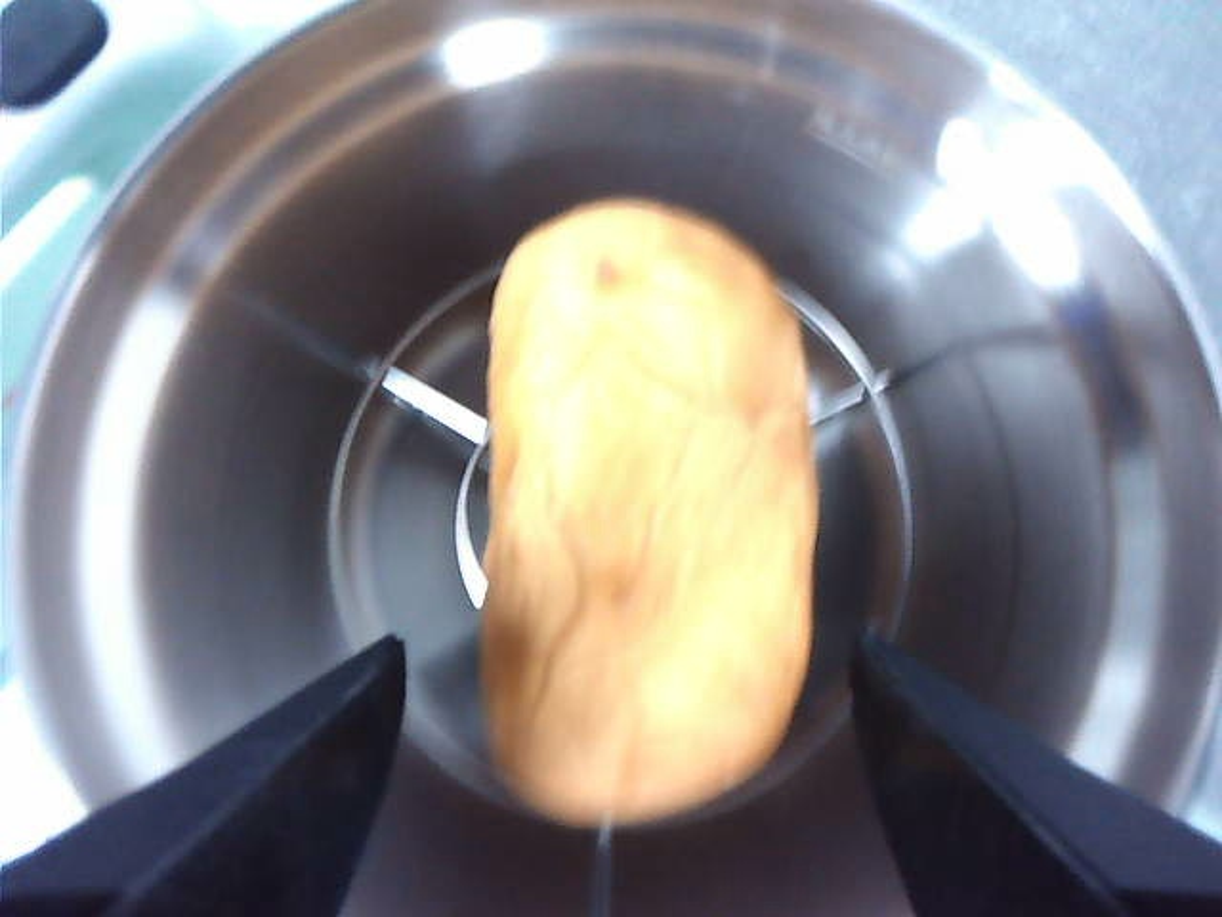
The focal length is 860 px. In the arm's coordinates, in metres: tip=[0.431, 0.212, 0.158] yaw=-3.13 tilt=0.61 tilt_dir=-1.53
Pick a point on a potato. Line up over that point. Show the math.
Potato: at (648, 575)
Where the gripper would land: (633, 662)
Error right in the picture: about 0.002 m
Error up in the picture: about 0.011 m
Picture right, in the arm's axes = (cos(yaw), sin(yaw)) = (cos(-3.13), sin(-3.13)) = (-1.000, -0.012)
Picture up, in the arm's axes = (-sin(yaw), cos(yaw)) = (0.012, -1.000)
Move = error right * picture right + error up * picture up = 0.002 * (-1.000, -0.012) + 0.011 * (0.012, -1.000) = (-0.002, -0.011) m
Goal = tip + move = (0.431, 0.212) + (-0.002, -0.011) = (0.429, 0.201) m
Distance to move = sqrt((-0.002)^2 + (-0.011)^2) = 0.011 m
Lined up before the move (within 0.02 m)? 0.011 < 0.02, so yes
